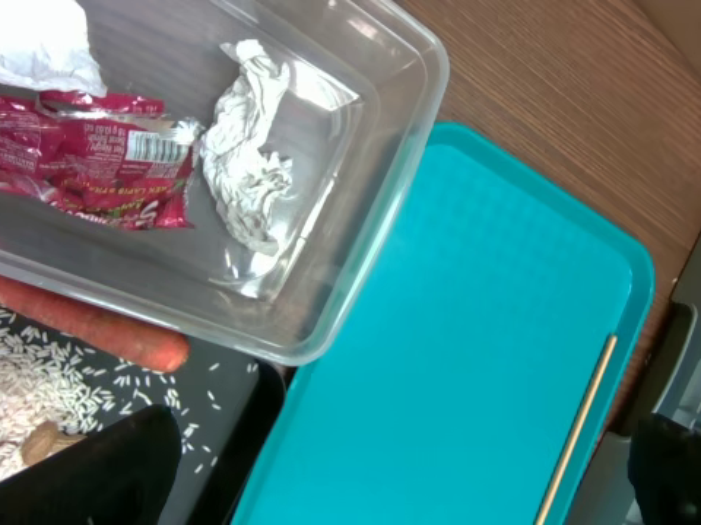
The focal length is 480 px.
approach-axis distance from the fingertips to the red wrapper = 18.4cm
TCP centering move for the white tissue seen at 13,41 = 19.5cm to the left, 6.9cm up
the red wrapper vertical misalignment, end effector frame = 1.1cm up
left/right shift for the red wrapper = 17.3cm to the left
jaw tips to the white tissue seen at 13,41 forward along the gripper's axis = 18.8cm
